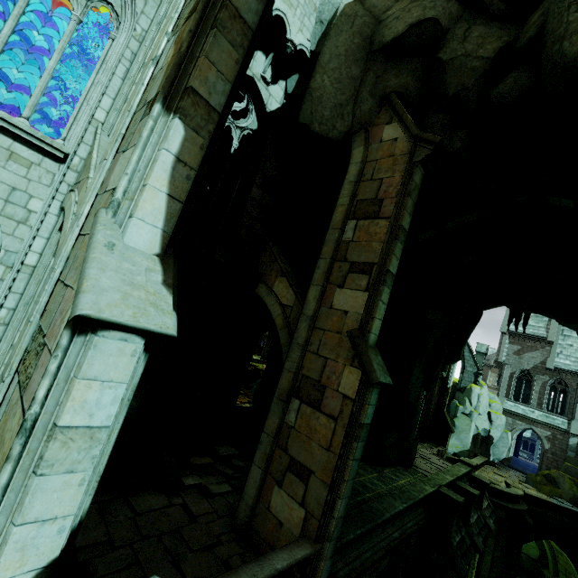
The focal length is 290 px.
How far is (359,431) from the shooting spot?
6.59 metres

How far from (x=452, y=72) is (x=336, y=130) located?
357 cm

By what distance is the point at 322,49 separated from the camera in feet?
32.0

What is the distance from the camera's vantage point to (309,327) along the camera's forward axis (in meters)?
8.27

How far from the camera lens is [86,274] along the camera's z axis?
8.60 ft

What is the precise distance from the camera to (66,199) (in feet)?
22.2

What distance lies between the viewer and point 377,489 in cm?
1270

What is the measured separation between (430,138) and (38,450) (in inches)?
374

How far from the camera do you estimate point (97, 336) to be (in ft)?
8.76

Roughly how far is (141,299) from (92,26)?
14.5 m

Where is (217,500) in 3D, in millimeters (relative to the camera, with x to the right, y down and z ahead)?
(-2086, 6154, 8398)

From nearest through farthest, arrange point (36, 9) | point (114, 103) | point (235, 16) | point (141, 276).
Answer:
point (141, 276) < point (235, 16) < point (114, 103) < point (36, 9)

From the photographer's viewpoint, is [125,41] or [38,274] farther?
[125,41]

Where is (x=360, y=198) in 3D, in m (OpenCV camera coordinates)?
(2.15, -2.72, 8.65)

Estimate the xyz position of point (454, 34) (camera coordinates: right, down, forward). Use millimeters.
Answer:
(4838, -7422, 8438)

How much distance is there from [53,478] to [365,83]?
11.5 m

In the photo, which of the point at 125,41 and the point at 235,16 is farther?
the point at 125,41

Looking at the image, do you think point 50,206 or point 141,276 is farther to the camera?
point 50,206

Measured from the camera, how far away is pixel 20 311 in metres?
6.52

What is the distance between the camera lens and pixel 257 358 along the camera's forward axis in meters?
38.7

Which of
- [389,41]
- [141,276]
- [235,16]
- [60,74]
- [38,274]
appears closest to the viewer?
[141,276]

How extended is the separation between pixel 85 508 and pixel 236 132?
10.6 meters

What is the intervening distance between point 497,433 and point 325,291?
37.4 meters
